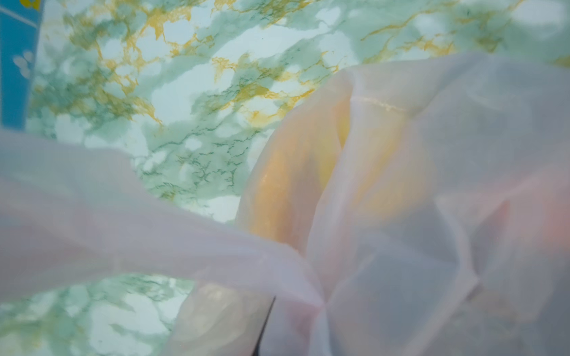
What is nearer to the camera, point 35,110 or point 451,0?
point 451,0

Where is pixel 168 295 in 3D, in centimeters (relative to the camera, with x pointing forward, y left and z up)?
(21.7, 10.6, -10.0)

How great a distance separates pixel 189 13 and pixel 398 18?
194 mm

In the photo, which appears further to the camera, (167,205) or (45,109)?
(45,109)

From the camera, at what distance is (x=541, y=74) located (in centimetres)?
14.8

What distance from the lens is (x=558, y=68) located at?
5.80 inches

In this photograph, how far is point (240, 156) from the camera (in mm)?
203

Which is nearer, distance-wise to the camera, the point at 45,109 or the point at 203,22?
the point at 203,22

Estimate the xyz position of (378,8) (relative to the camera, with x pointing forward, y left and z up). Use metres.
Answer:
(0.178, -0.076, 0.130)

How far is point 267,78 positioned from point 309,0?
7.2 cm

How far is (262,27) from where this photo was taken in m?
0.202

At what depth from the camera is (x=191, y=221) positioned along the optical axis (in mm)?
187

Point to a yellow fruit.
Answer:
(371, 158)

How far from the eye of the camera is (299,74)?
192mm

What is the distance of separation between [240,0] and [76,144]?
218mm

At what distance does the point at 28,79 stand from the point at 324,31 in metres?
0.355

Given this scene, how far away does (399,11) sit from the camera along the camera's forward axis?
0.571 feet

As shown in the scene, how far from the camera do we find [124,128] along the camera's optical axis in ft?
0.777
